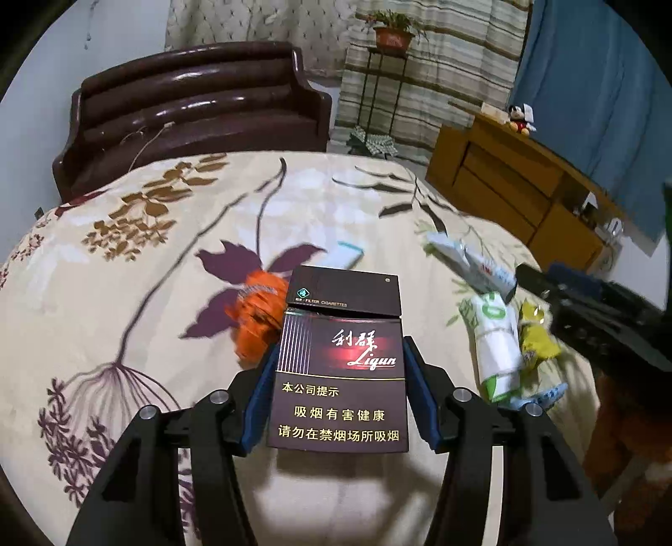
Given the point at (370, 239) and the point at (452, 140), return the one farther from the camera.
the point at (452, 140)
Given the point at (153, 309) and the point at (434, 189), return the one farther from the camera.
the point at (434, 189)
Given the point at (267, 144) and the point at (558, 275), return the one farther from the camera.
the point at (267, 144)
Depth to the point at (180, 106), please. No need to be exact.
1.2 m
